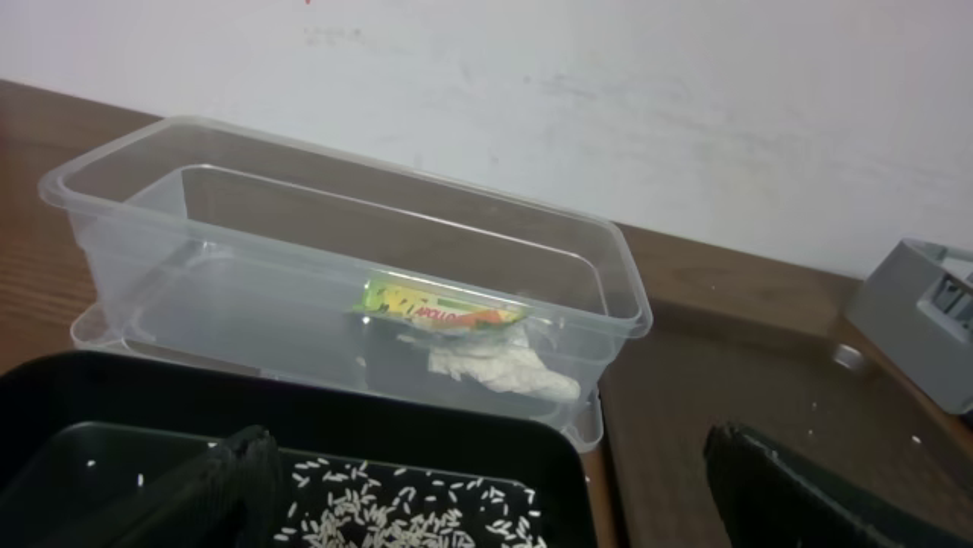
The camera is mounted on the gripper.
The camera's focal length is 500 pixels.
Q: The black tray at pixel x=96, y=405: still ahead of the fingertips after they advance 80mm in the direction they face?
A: yes
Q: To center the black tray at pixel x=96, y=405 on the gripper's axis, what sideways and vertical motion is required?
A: left 193mm, then down 91mm
